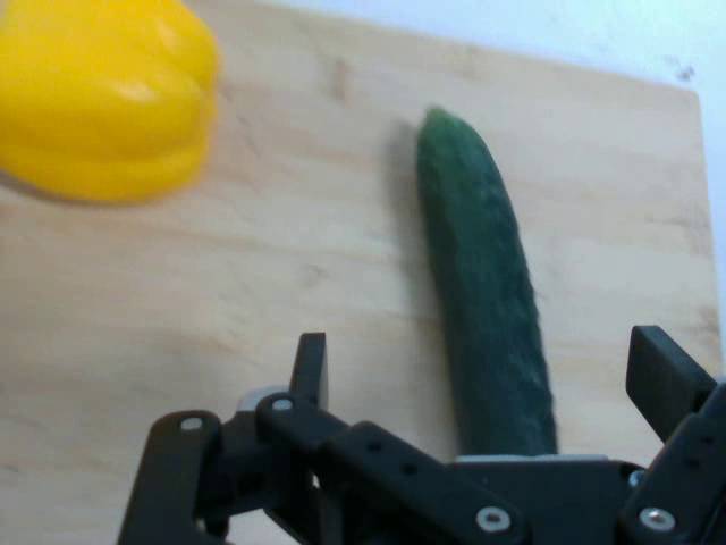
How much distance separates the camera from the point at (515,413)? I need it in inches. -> Depth: 10.0 inches.
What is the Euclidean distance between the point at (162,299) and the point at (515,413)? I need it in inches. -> The distance is about 5.6 inches.
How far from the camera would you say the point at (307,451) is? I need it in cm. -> Depth: 12.2 centimeters.
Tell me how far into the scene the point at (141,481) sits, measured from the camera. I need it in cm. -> I'd estimate 11.1 centimeters.
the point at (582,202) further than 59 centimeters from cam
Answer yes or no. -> no
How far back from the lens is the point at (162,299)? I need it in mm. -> Roughly 270 millimeters.
